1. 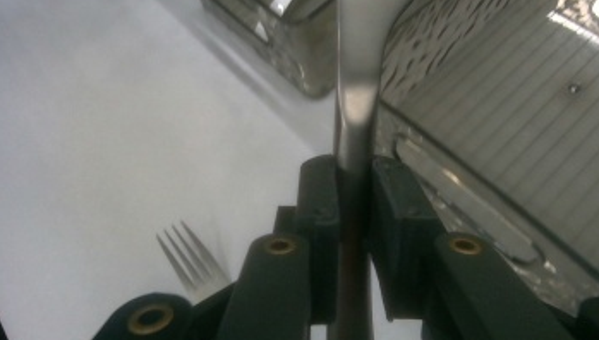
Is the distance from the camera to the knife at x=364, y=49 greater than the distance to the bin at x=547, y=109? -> No
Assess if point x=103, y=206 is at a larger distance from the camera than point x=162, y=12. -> No
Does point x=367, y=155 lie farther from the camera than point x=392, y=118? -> No
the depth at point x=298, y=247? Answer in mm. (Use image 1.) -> 67 mm
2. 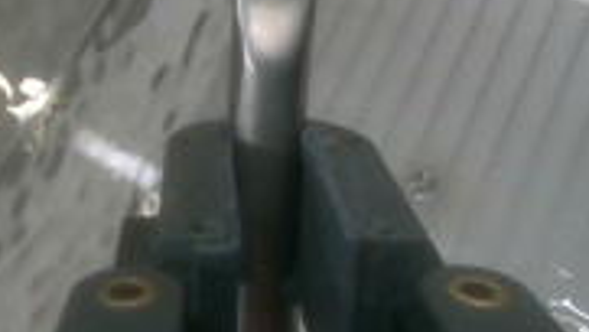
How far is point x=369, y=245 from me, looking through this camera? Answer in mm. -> 72 mm
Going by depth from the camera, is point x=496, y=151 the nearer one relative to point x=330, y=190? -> No
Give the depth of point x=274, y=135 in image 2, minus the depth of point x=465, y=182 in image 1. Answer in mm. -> -70 mm
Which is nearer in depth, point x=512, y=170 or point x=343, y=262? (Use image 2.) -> Point x=343, y=262
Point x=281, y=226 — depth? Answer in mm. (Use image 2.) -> 89 mm
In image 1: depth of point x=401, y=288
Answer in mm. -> 74 mm
